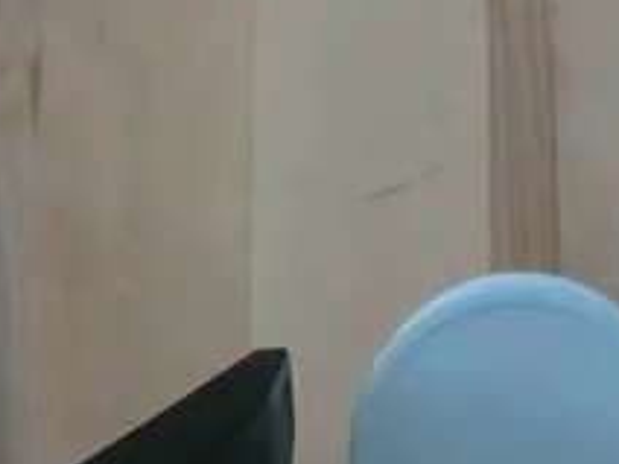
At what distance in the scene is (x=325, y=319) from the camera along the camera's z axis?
0.18 m

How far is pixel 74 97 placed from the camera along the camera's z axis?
7.90 inches

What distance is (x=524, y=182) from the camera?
174 millimetres

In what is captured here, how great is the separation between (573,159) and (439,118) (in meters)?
0.03

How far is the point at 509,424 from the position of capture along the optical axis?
0.339 ft

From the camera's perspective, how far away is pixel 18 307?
199mm

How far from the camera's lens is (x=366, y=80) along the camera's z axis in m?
0.18

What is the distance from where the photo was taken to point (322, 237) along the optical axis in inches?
7.24

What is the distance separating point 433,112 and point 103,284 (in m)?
0.07

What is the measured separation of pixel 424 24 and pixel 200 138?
0.05 meters

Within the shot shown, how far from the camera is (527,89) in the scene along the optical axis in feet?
0.58

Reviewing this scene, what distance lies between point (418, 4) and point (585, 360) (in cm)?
10.0

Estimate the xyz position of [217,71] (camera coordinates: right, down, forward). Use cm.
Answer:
(-1.8, -3.2, 19.3)

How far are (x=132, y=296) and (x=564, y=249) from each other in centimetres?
8.5

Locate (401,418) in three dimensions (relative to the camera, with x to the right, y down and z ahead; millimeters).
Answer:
(11, 21, 106)

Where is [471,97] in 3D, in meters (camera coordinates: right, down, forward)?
(0.031, -0.026, 0.179)

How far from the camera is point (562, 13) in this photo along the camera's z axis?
0.18 meters

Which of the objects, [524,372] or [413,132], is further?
[413,132]

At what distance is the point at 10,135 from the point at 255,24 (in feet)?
0.18
